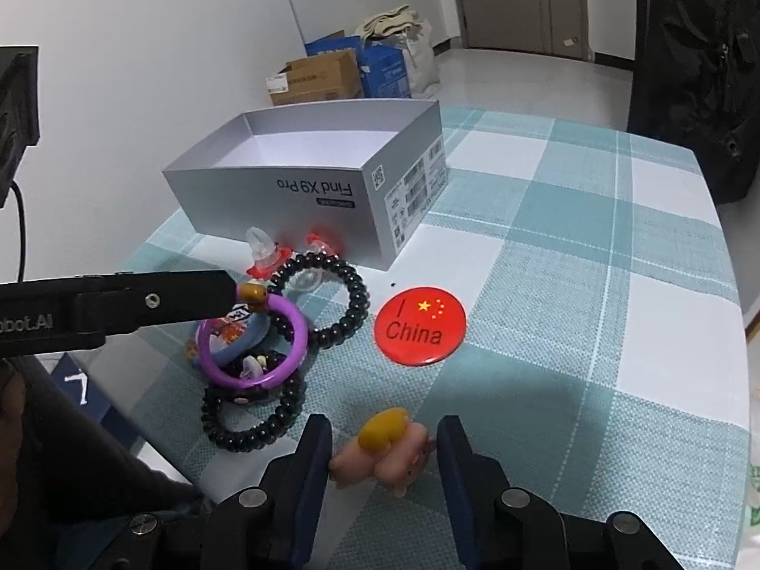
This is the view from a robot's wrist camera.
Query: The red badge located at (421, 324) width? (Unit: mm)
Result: 41
